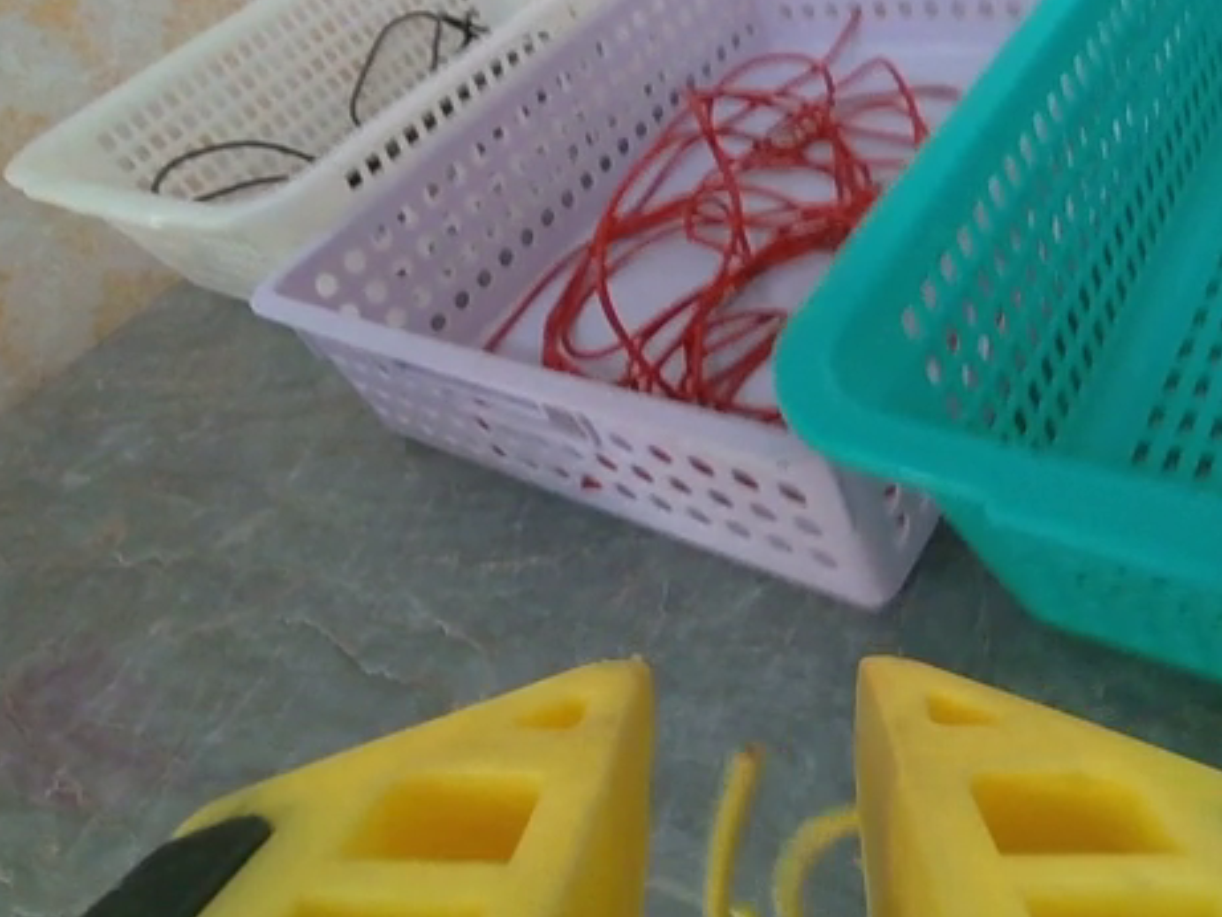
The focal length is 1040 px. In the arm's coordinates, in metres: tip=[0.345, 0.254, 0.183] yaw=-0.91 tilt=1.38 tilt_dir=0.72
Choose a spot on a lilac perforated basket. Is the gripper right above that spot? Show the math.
Lilac perforated basket: pixel (693, 223)
Spot straight below the gripper: below the image
Gap right in the image ~ -0.073 m
Gap up in the image ~ 0.332 m
Image right, in the arm's axes = (cos(yaw), sin(yaw)) = (cos(-0.91), sin(-0.91)) = (0.614, -0.790)
Image up, in the arm's axes = (-sin(yaw), cos(yaw)) = (0.790, 0.614)
Move = gap right * image right + gap up * image up = -0.073 * (0.614, -0.790) + 0.332 * (0.790, 0.614) = (0.217, 0.262) m
New position = tip + move = (0.345, 0.254) + (0.217, 0.262) = (0.562, 0.516) m
Distance to move = sqrt(0.217**2 + 0.262**2) = 0.340 m
Lined up (within 0.02 m)? 0.340 >= 0.02, so no
